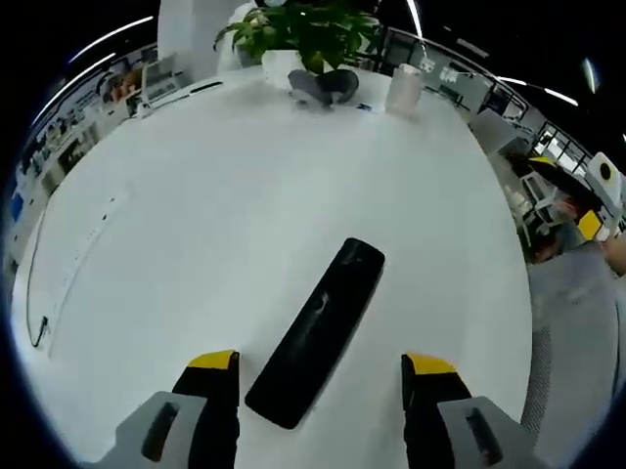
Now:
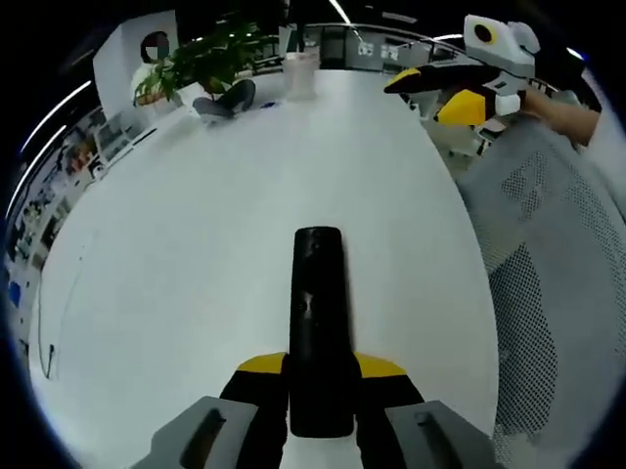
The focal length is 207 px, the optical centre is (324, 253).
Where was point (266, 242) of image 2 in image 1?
[414, 304]
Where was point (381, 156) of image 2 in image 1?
[485, 226]
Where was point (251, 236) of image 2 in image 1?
[399, 292]
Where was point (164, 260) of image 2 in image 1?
[275, 289]
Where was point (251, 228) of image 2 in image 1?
[398, 281]
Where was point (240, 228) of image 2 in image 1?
[385, 276]
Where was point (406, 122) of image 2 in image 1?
[492, 183]
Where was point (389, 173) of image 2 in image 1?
[492, 248]
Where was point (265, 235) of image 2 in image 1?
[413, 295]
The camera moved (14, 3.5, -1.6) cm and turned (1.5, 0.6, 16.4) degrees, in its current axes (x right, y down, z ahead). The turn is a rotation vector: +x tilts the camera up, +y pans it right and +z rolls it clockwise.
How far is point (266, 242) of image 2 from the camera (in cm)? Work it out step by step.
In image 1: (414, 304)
Lens distortion: too large to triangulate
Estimated depth ≈ 18.1 cm
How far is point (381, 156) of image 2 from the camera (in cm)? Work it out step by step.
In image 1: (485, 226)
Lens distortion: too large to triangulate
Estimated depth ≈ 26.1 cm
